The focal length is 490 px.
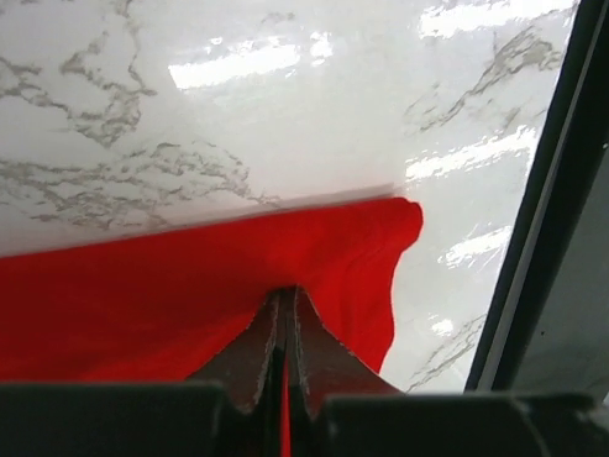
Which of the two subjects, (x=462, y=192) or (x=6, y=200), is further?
(x=462, y=192)

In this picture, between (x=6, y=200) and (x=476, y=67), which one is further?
(x=476, y=67)

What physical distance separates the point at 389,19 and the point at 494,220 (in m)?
0.10

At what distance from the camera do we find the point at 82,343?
127mm

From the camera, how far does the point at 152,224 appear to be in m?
0.12

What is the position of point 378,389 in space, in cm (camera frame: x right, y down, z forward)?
(1.2, 2.6, 7.7)

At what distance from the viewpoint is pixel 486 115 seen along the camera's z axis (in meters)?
0.15

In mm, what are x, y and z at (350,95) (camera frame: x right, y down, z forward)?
(12, -35, 128)

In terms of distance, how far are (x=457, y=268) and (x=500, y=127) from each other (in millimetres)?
61

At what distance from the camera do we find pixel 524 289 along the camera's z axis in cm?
23.4

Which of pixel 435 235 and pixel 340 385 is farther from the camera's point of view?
pixel 435 235

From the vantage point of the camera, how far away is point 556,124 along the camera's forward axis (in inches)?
6.88

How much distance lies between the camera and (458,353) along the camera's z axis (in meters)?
0.24

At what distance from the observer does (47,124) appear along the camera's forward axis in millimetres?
99

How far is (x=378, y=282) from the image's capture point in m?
0.17

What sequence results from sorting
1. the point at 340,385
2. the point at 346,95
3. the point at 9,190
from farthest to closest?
the point at 346,95 > the point at 9,190 > the point at 340,385

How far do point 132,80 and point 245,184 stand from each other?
0.129 ft

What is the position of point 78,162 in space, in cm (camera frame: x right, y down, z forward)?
(-5.0, -1.5, 10.7)

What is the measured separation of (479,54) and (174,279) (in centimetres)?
10.7

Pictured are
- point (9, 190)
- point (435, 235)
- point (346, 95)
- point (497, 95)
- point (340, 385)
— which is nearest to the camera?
point (340, 385)

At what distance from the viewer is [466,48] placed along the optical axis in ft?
0.45

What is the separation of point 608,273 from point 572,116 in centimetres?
11.5

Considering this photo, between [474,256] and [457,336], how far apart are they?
2.01 inches
